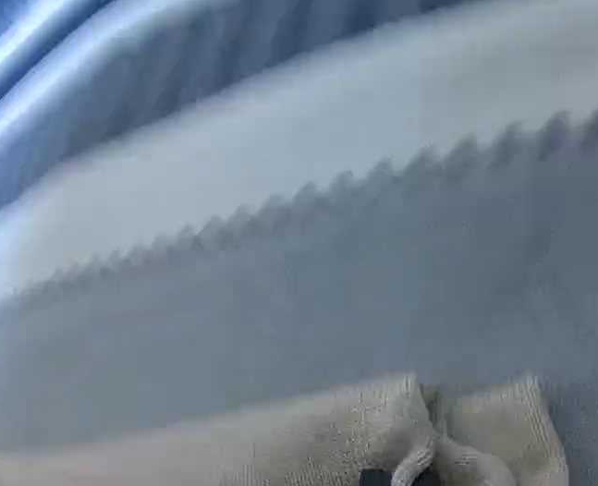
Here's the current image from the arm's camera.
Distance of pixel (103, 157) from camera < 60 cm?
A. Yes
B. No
A. Yes
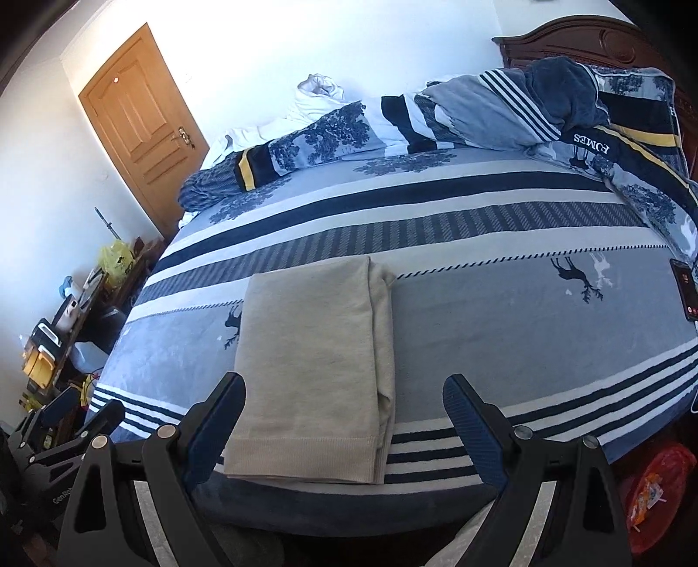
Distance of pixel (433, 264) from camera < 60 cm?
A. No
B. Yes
B. Yes
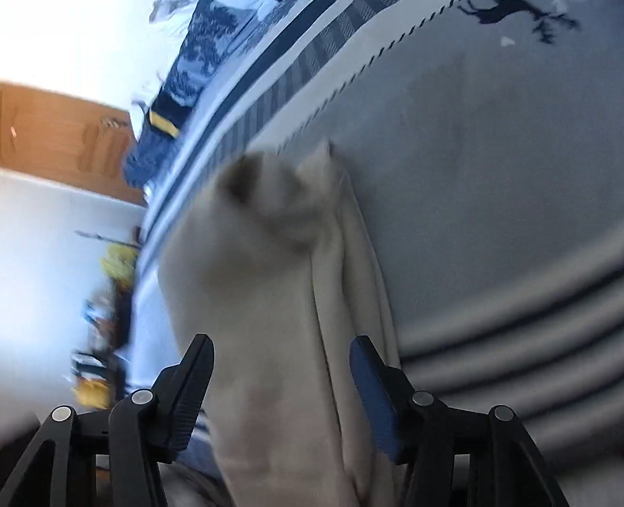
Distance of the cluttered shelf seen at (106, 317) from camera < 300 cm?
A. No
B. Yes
B. Yes
